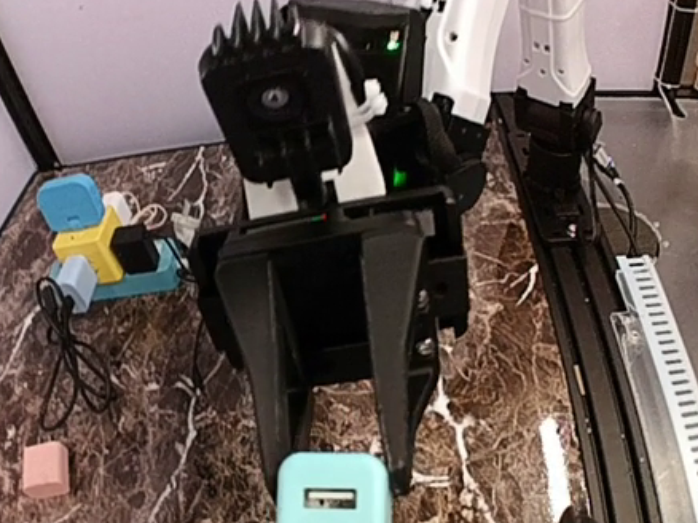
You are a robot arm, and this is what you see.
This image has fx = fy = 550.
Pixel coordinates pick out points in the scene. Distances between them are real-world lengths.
Distance between point (31, 86) and point (609, 504) please -> 95.9 centimetres.
Please tell me whether point (517, 241) or point (50, 70) is farther from the camera. -> Point (50, 70).
What's nearer the camera in this picture, point (31, 86) or point (21, 490)? -> Point (21, 490).
Taking depth into account, what's the distance between point (517, 241) and point (646, 142)? -> 28.0 centimetres.
In this picture, how far from the camera is point (655, 2)? -> 63.4 centimetres.
Would point (609, 504) be more than 50 centimetres from the camera in this shot? -> No.
